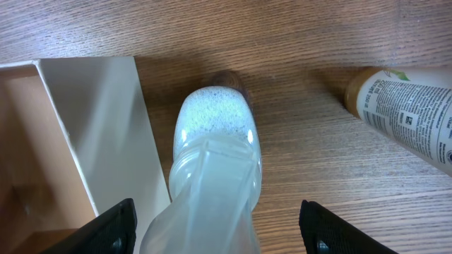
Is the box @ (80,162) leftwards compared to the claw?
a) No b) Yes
b
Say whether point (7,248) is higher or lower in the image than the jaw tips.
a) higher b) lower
b
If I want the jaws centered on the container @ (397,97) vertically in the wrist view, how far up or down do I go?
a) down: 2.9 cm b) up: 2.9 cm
b
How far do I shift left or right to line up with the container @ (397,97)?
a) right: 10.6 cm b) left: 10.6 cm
a
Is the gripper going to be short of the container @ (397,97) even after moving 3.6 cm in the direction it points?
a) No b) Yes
b
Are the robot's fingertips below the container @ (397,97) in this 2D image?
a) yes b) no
a
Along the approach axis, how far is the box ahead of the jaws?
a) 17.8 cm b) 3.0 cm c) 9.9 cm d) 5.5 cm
b
